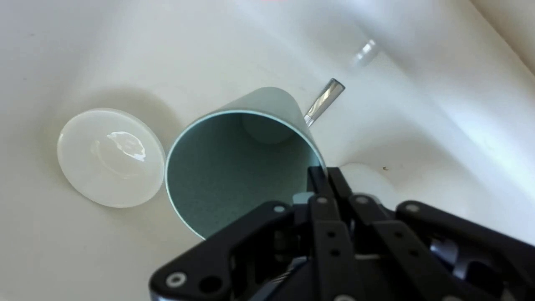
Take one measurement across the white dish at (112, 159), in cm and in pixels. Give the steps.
Actual size ≈ 14.0 cm
Opposite edges: (110, 108), (110, 207)
Apparent size = 207 - 108 = 99 px
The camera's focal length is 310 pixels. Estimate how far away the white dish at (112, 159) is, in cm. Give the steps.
Depth = focal length · actual size / apparent size = 310 · 14.0 / 99 = 43.8 cm
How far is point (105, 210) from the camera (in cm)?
43.3
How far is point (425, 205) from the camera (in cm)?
12.1
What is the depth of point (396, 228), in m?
0.101
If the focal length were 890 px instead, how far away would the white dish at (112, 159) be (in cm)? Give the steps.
Depth = focal length · actual size / apparent size = 890 · 14.0 / 99 = 125.9 cm
